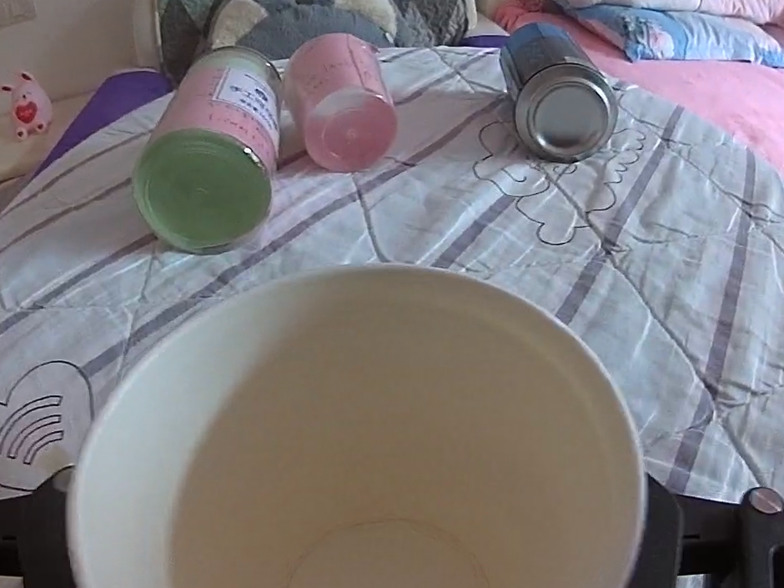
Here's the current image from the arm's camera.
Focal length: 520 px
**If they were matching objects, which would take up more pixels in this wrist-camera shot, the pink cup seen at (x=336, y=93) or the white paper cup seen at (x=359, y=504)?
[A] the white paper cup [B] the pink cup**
A

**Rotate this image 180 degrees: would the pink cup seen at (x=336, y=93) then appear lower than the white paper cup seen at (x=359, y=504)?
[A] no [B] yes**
B

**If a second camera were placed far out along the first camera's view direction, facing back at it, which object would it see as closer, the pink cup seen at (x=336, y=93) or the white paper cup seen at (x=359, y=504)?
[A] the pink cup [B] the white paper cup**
A

